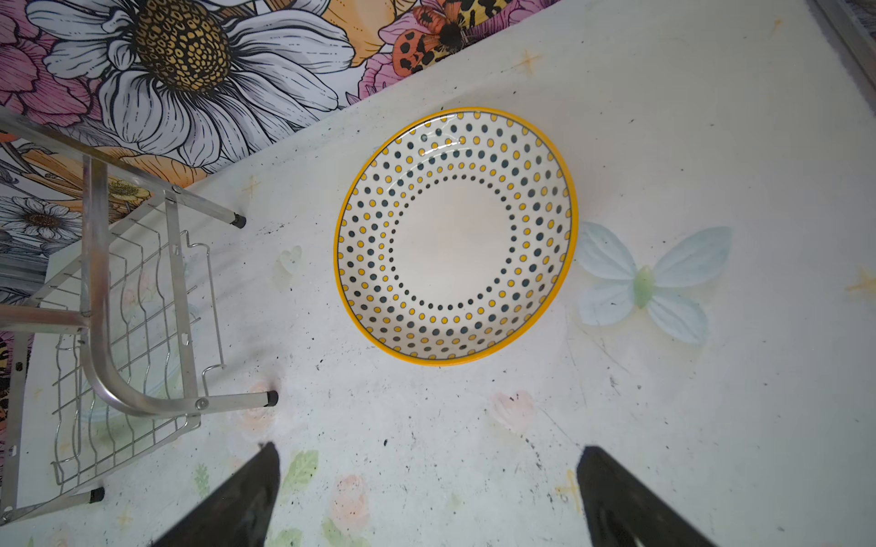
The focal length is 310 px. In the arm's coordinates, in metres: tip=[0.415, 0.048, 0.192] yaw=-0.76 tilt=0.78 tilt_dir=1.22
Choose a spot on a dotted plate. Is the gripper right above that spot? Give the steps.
Dotted plate: at (455, 237)
Where the gripper would land: (504, 402)
Error right in the picture: about -0.031 m
Error up in the picture: about 0.132 m
Picture right, in the arm's axes = (cos(yaw), sin(yaw)) = (cos(-0.76), sin(-0.76)) = (0.725, -0.689)
Picture up, in the arm's axes = (-sin(yaw), cos(yaw)) = (0.689, 0.725)
Move = error right * picture right + error up * picture up = -0.031 * (0.725, -0.689) + 0.132 * (0.689, 0.725) = (0.068, 0.117) m
New position = tip + move = (0.415, 0.048) + (0.068, 0.117) = (0.483, 0.165) m
Distance to move = sqrt(0.068^2 + 0.117^2) = 0.135 m
Lined up (within 0.02 m)? 0.135 >= 0.02, so no
